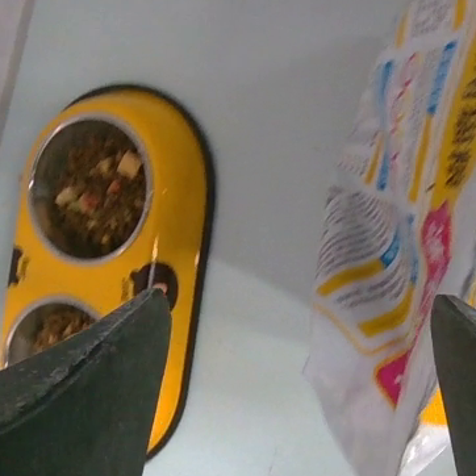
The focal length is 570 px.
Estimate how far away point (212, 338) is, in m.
0.516
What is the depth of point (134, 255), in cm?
49.2
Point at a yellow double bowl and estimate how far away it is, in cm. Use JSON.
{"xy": [57, 278], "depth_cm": 52.0}
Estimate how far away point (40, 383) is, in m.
0.087
